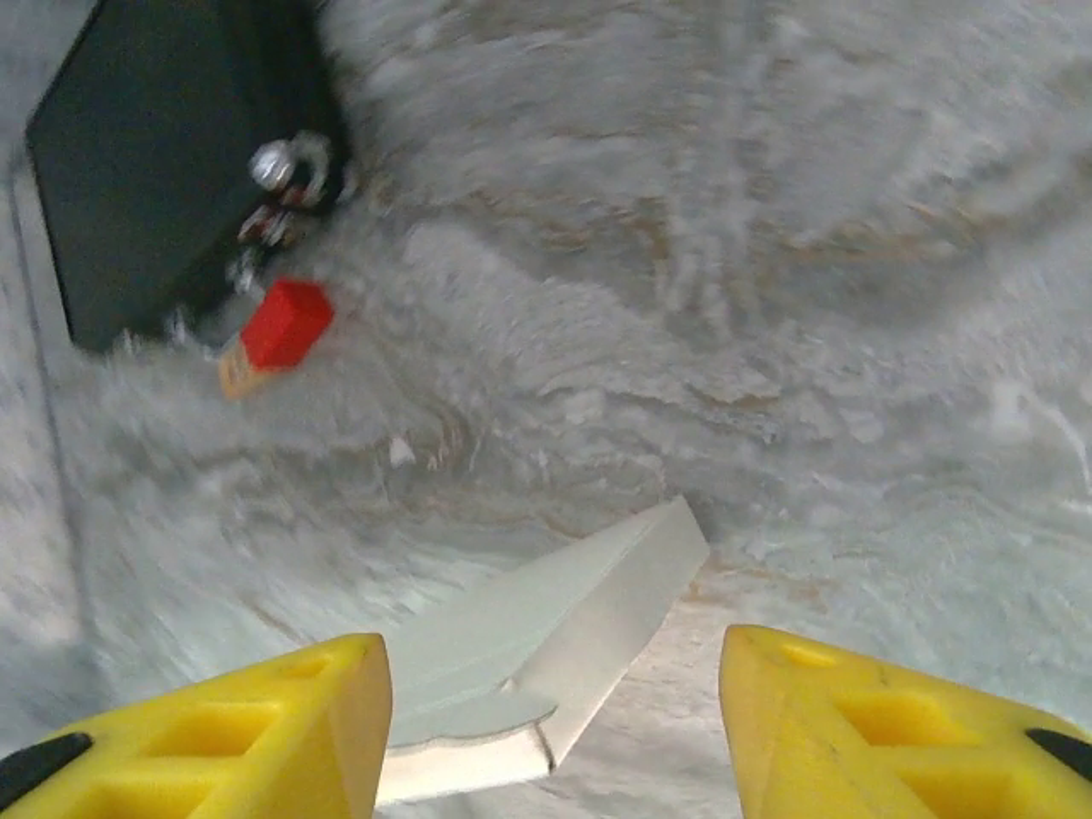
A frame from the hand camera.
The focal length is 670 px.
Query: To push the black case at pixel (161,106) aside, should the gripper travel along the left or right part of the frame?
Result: left
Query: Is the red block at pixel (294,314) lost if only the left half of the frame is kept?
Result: no
